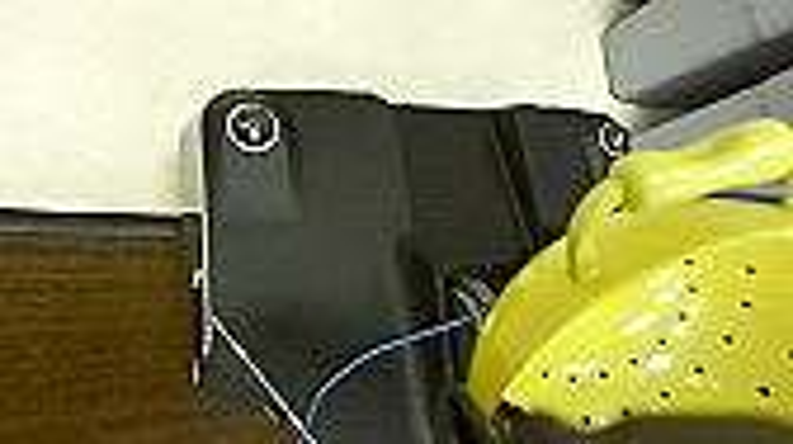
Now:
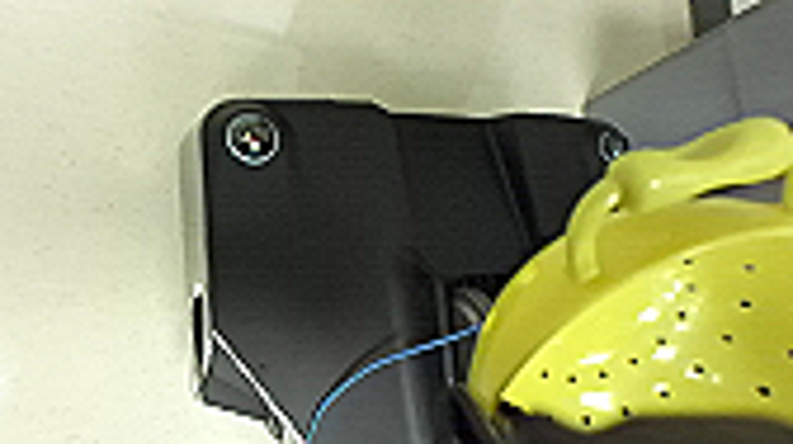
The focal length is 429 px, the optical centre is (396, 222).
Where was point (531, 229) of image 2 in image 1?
[531, 221]
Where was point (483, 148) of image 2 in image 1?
[484, 139]
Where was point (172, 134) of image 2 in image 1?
[172, 121]
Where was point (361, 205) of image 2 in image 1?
[361, 194]
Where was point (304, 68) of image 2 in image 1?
[305, 57]
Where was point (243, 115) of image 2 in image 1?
[242, 105]
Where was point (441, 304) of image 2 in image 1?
[440, 294]
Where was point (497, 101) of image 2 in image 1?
[498, 92]
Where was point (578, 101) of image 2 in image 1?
[579, 93]
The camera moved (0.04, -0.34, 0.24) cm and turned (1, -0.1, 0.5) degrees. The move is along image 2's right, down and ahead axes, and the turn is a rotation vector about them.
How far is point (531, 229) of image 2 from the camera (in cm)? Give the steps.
In image 1: (531, 221)
Lens distortion: small
Corrected for the turn = (531, 221) rotated by (-1, 0.1, -0.5) degrees = (532, 227)
Disparity in y = 227 − 229 = -2 px, too small to triangulate
Depth by eye ≈ 59.2 cm
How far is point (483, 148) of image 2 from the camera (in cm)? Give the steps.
In image 1: (484, 139)
Lens distortion: small
Corrected for the turn = (484, 139) rotated by (-1, 0.1, -0.5) degrees = (484, 146)
Disparity in y = 146 − 148 = -2 px, too small to triangulate
Depth by eye ≈ 64.3 cm
